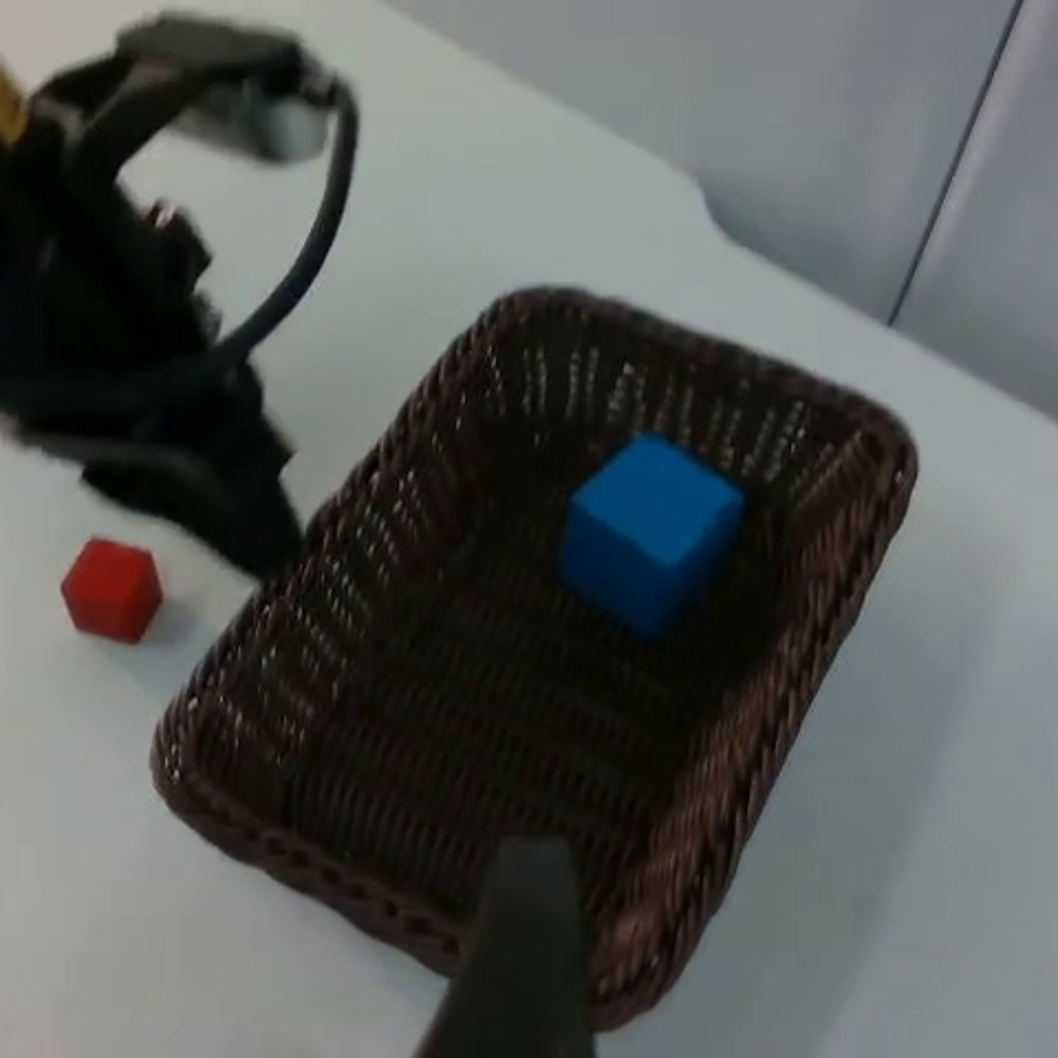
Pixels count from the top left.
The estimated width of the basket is 0.194 m.
